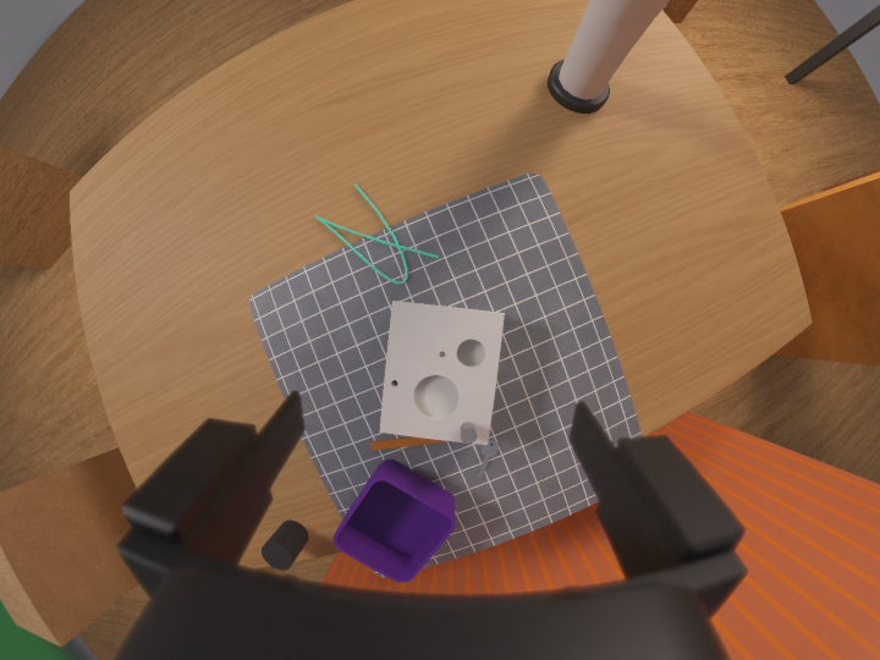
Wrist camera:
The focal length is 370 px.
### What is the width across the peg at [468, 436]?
0.6 inches

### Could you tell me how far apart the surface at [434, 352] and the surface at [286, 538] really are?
12.6 inches

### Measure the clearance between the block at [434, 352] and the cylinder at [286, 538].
8.4 inches

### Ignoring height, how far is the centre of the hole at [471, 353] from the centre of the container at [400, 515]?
9.2 inches

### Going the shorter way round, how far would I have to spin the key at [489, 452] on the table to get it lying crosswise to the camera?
72 deg

